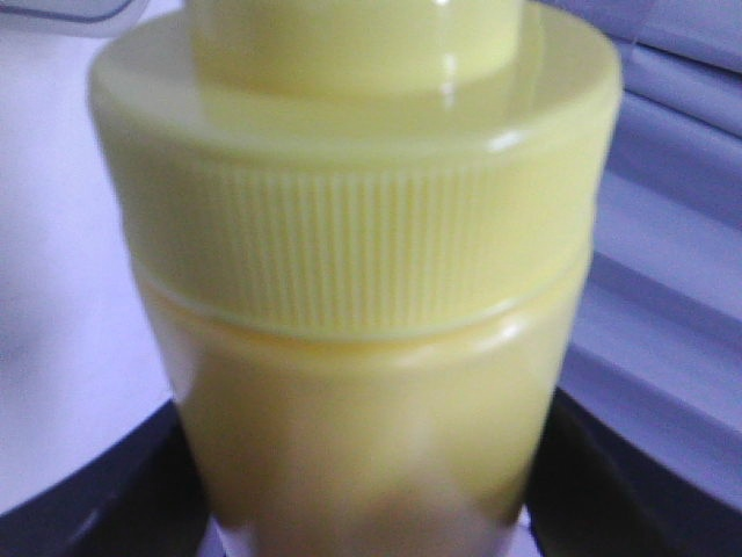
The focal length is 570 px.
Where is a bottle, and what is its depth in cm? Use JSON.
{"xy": [356, 180], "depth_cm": 5.0}
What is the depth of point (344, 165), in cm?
5.0
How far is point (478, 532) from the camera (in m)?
0.07
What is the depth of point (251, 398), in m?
0.07
